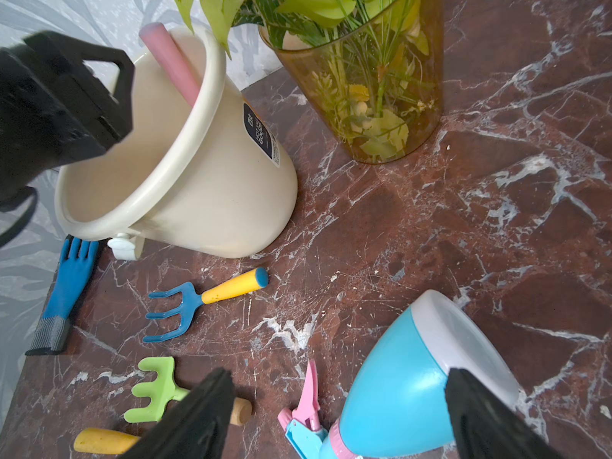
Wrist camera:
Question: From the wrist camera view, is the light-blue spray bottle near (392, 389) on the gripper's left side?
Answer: no

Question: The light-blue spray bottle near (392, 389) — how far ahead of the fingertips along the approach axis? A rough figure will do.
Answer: 5 centimeters from the fingertips.

